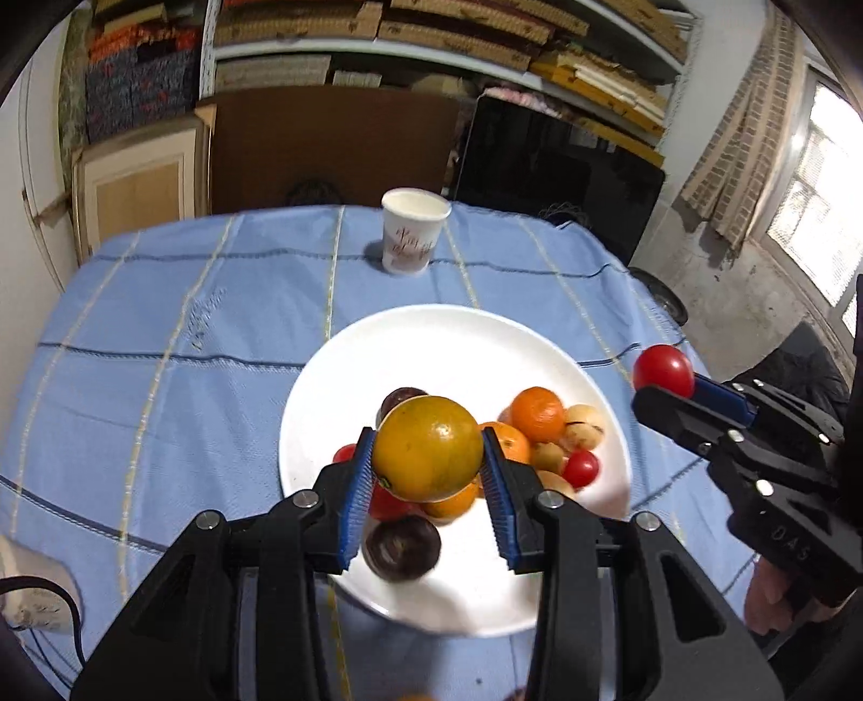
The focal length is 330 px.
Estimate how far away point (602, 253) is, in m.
0.497
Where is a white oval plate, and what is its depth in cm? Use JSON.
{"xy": [468, 356], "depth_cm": 29.0}
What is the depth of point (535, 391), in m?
0.236
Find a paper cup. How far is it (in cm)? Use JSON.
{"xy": [415, 215], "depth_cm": 30.6}
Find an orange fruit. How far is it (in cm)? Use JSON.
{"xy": [538, 410], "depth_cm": 22.6}
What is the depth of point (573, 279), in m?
0.452
